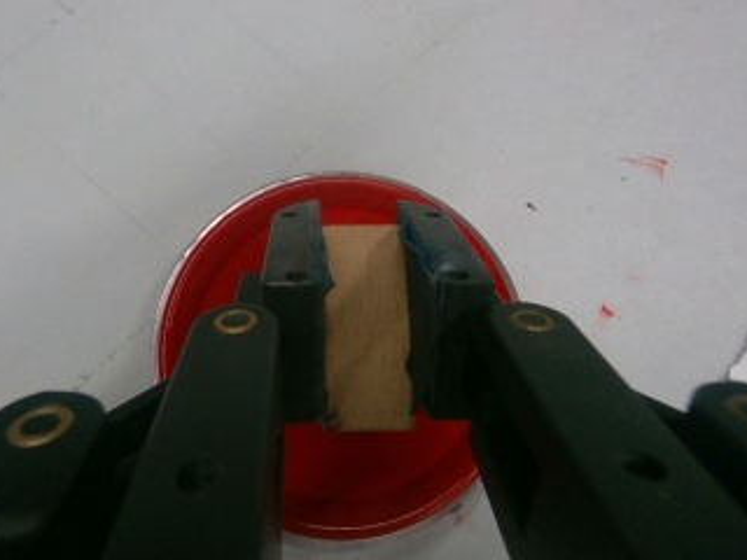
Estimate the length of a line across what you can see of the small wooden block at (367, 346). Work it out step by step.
True size ≈ 3.8 cm
Opposite edges: (360, 227), (372, 430)
Size in the image = √((372 − 360)² + (430 − 227)²) = 203 px
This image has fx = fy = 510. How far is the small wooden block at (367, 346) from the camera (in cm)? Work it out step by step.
Distance from the camera = focal length × true size ÷ size in the image = 510 × 3.8 ÷ 203 = 9.5 cm
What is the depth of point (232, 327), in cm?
7.3
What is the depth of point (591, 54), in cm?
14.1
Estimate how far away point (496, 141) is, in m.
0.134
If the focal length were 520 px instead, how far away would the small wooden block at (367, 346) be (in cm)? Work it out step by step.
Distance from the camera = focal length × true size ÷ size in the image = 520 × 3.8 ÷ 203 = 9.7 cm
